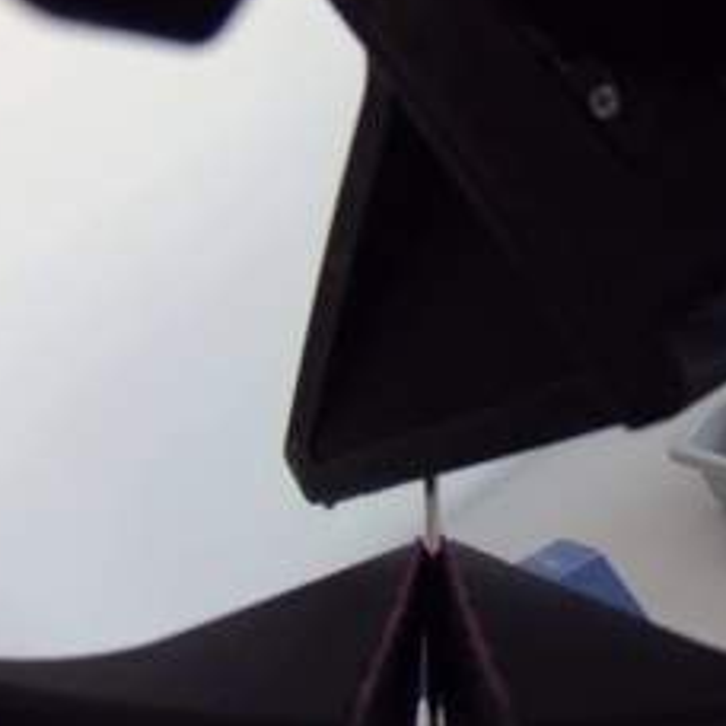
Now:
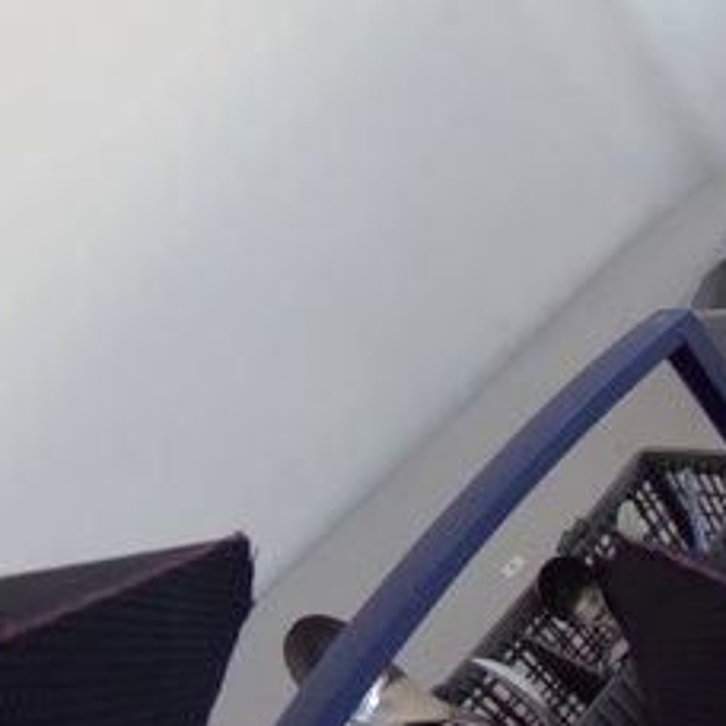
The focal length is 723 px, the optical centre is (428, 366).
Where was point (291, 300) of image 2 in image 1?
[266, 385]
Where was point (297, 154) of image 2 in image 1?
[294, 227]
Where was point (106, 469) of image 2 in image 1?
[49, 530]
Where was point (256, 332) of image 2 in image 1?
[223, 414]
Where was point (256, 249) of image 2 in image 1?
[235, 325]
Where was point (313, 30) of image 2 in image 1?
[330, 93]
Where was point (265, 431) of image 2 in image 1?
[220, 519]
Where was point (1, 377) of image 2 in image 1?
out of view
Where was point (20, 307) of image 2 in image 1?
out of view
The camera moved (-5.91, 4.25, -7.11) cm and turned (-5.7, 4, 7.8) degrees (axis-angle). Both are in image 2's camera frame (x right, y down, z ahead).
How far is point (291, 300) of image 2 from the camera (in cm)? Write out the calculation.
Match in image 1: (266, 385)
Lens distortion: small
Without the rotation = (266, 385) rotated by (5.7, -4, -7.8) degrees = (211, 339)
Shift in x = 211 - 291 = -80 px
Pixels from centre = 211 - 428 = -217 px
Depth = (focal length · move right - pixels from centre · move ahead) / shift = (723 · (-5.91) - (-217) · (-7.11)) / (-80) = (-4272.93 - 1542.87) / (-80) = -5815.8 / (-80) = 72.7 cm
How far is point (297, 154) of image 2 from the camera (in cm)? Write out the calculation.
Match in image 1: (294, 227)
Lens distortion: too large to triangulate
Depth by eye ≈ 71.4 cm
